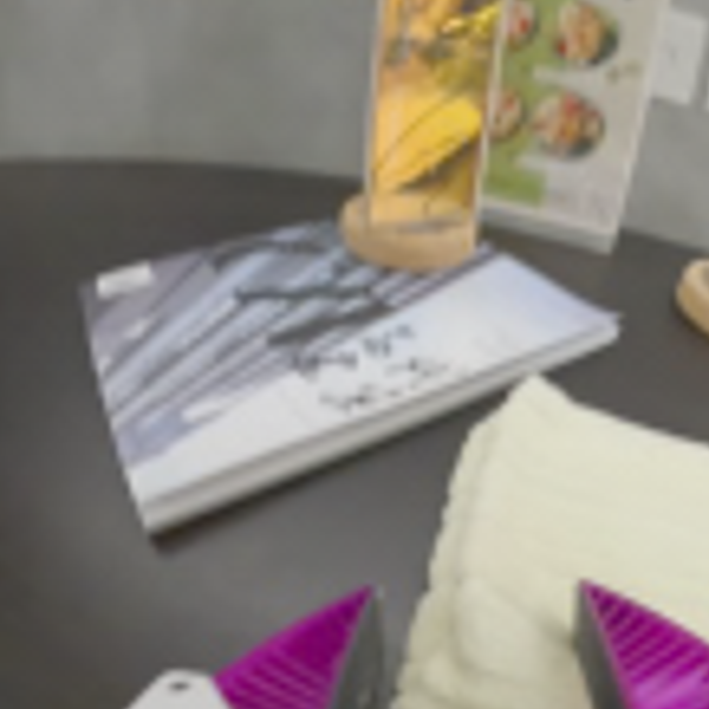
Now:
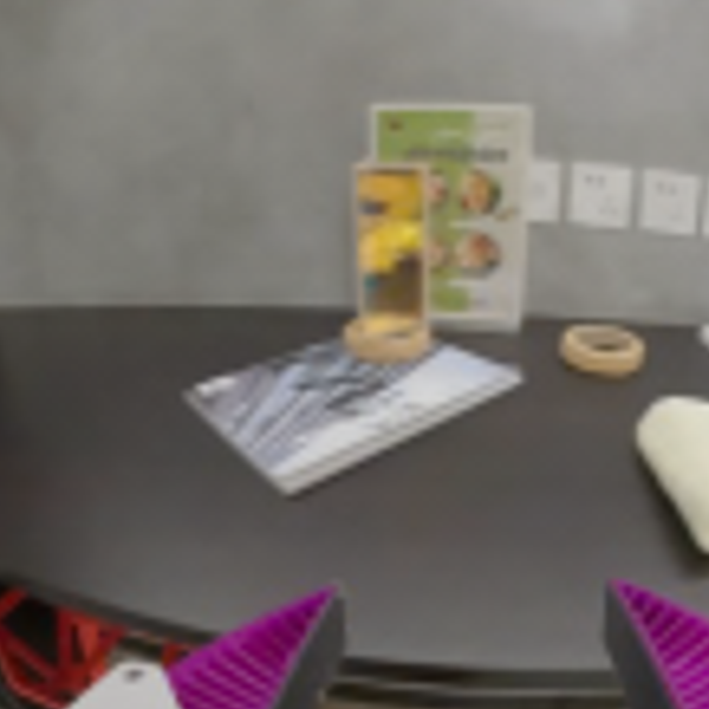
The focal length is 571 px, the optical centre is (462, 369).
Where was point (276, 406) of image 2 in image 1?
[192, 330]
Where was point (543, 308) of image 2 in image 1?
[647, 224]
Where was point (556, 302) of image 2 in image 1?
[666, 219]
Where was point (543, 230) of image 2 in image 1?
[667, 112]
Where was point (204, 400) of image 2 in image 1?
[98, 304]
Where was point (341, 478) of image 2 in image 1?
[250, 507]
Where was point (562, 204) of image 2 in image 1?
[701, 81]
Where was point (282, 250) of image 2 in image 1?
[287, 92]
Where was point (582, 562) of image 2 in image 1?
out of view
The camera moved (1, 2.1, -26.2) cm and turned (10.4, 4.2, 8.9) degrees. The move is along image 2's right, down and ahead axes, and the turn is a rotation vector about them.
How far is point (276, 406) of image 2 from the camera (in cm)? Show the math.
Match in image 1: (192, 330)
Lens distortion: too large to triangulate
Depth ≈ 56.0 cm
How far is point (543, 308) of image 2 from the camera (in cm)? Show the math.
Match in image 1: (647, 224)
Lens distortion: too large to triangulate
Depth ≈ 83.8 cm
